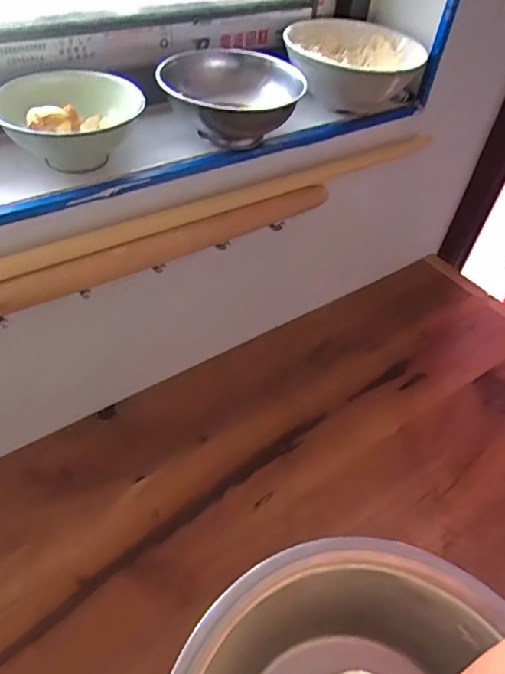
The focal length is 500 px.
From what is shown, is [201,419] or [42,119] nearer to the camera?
[42,119]

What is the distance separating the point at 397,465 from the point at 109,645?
1.244ft

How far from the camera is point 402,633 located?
47.4 centimetres

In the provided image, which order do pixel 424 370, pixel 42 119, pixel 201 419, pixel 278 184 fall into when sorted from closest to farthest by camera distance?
pixel 42 119 < pixel 278 184 < pixel 201 419 < pixel 424 370

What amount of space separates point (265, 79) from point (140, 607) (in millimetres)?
553

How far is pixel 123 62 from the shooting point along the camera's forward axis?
535 millimetres

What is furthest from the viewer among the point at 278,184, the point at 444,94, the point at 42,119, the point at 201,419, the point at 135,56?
the point at 444,94

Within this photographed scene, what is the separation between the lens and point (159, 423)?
66.5 centimetres

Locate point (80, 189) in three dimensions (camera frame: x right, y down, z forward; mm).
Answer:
(-154, -132, 451)

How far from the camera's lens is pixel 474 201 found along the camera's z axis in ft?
3.374

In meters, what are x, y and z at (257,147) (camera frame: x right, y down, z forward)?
(0.005, -0.205, 0.547)

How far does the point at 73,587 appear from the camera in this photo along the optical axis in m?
0.510

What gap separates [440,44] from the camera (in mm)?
621

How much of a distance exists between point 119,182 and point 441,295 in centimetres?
58.8

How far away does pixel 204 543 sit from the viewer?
0.539 metres

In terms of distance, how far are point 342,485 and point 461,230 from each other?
2.343 ft

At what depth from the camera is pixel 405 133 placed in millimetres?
691

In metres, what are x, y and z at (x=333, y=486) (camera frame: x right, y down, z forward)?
(0.099, 0.182, 0.613)

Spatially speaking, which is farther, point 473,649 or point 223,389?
point 223,389

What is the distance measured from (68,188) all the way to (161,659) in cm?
44.1

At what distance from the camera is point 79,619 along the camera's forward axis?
0.491 m

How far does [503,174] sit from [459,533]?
738 millimetres

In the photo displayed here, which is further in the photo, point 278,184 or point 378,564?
point 278,184
